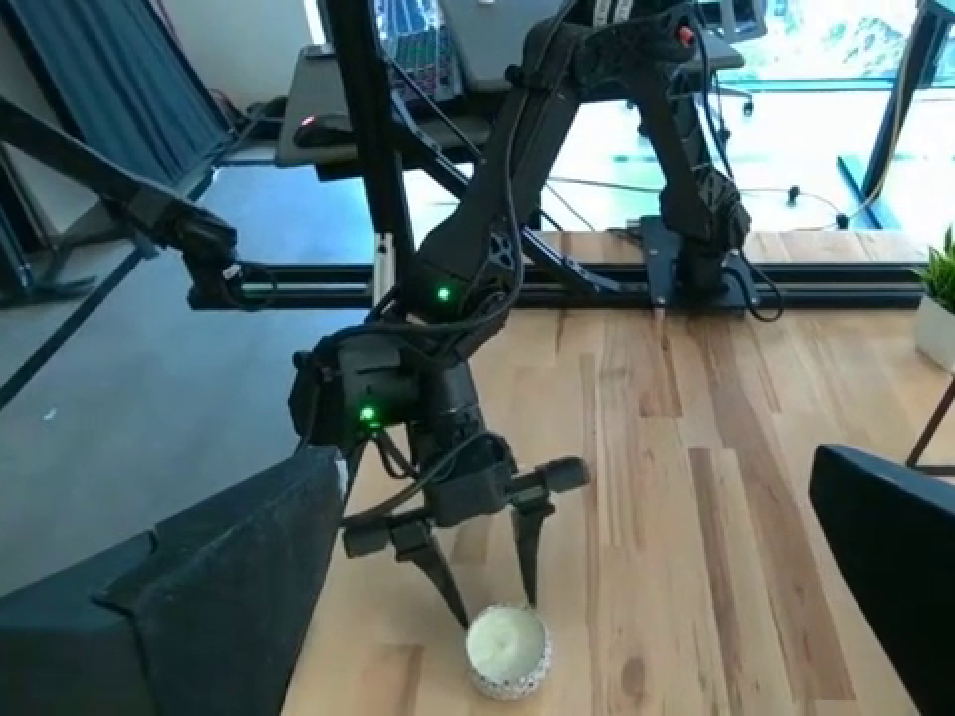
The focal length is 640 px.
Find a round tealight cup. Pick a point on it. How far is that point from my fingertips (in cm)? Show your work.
Where the fingertips would meet: pixel (591, 468), depth ~ 10.9 cm
Round tealight cup: pixel (506, 637), depth ~ 46.3 cm
Ahead = object depth - fingertip depth = 46.3 - 10.9 = 35.4 cm
Right of the fingertips ~ -2.7 cm
Down from the fingertips ~ 18.3 cm
Straight-line distance = sqrt(ahead**2 + right**2 + down**2) = sqrt(35.4**2 + (-2.7)**2 + 18.3**2) = 39.9 cm
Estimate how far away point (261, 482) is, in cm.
8.8
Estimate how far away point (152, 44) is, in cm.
285.6
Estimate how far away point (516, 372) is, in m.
0.720
